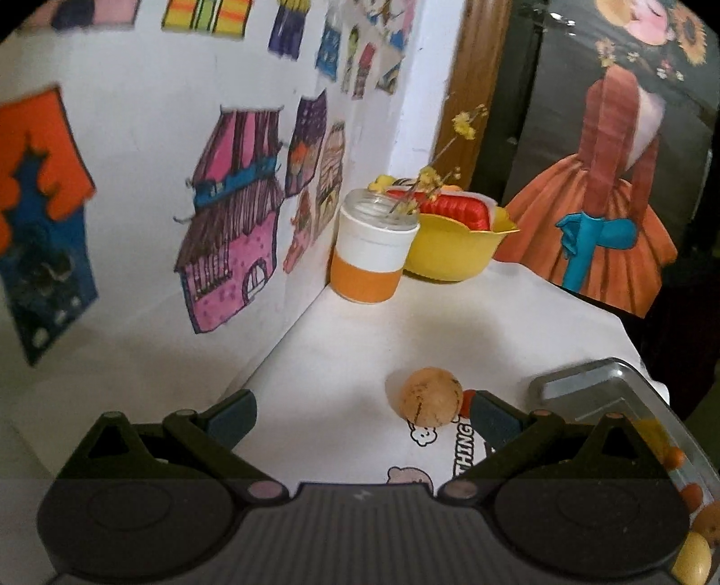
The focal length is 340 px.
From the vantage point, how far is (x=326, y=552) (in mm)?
41

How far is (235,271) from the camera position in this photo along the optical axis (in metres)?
0.17

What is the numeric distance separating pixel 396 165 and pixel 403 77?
0.538ft

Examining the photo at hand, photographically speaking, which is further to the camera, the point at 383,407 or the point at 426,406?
the point at 383,407

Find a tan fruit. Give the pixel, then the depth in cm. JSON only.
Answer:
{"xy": [431, 401], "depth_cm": 22.2}

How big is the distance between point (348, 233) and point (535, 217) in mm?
614

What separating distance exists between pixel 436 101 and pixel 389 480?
0.55 m

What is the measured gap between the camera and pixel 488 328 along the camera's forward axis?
1.235ft

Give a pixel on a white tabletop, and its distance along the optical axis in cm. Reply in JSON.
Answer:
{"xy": [450, 315], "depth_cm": 38.2}

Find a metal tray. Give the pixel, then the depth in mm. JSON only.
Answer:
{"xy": [598, 387], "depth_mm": 305}

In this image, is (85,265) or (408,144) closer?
(85,265)

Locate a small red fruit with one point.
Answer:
(466, 397)

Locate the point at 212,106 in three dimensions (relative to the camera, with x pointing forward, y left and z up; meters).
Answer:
(0.102, 0.058, 0.080)

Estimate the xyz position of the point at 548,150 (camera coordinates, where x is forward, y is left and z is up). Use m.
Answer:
(0.626, -0.437, 0.381)

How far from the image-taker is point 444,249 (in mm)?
386

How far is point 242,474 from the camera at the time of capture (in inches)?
2.58

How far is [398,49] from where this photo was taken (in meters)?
0.33

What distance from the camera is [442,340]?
338 millimetres

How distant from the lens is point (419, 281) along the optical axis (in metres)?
0.44

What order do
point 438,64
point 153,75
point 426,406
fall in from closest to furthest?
point 153,75 < point 426,406 < point 438,64

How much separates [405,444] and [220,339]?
0.14 metres
